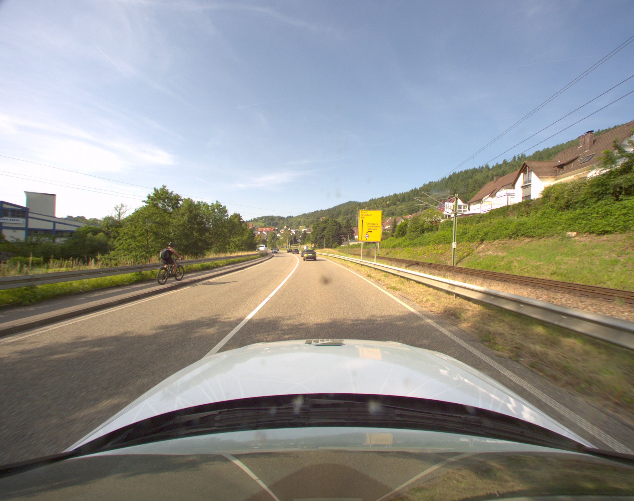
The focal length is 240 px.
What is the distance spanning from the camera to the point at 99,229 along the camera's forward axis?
232 feet

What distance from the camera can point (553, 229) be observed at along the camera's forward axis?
61.4 ft

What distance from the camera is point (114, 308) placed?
667cm

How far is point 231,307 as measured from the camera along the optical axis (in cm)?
645

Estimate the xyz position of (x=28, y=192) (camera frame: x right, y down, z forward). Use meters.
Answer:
(-79.67, -15.20, 64.44)

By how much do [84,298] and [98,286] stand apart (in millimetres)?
1432

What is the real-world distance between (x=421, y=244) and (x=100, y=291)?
157 ft

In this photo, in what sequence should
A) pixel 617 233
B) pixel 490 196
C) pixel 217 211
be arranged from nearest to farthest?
pixel 617 233, pixel 217 211, pixel 490 196

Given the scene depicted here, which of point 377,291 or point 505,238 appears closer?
point 377,291

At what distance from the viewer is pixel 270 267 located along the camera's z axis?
2033 centimetres

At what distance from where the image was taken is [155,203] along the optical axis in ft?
124

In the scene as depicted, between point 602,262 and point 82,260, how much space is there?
301ft

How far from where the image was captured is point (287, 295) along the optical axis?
8102 mm

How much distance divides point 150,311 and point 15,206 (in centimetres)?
9593

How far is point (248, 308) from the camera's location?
20.9 feet

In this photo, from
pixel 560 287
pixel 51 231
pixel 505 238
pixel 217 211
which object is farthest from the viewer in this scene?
pixel 51 231

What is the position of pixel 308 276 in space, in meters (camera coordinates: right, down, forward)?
(-0.75, 1.54, 13.34)

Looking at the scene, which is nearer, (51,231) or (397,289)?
(397,289)

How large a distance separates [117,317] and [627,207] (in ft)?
85.5

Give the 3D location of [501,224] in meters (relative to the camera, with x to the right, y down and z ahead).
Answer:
(20.41, -2.76, 26.87)

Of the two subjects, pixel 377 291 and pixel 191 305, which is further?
pixel 377 291

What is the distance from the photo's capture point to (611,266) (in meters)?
12.1

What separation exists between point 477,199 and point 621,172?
131 ft
